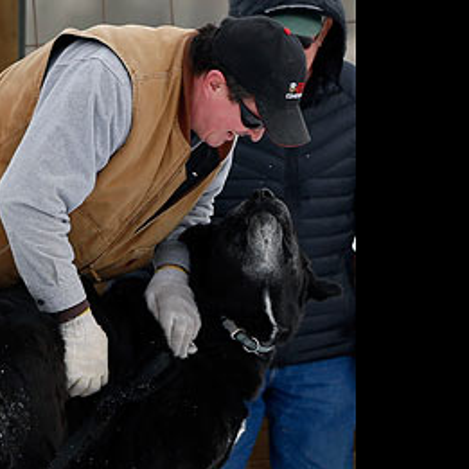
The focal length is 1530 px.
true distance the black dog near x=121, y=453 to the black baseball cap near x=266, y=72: 0.8 meters
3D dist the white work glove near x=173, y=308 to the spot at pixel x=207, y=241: 0.2 meters
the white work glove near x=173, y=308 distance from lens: 2.9 meters
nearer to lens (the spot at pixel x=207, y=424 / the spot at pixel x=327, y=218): the spot at pixel x=207, y=424
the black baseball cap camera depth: 2.6 meters
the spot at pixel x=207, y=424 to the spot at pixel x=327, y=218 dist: 0.9 meters
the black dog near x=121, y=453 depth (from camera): 3.0 meters
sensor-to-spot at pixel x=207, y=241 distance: 3.0 meters
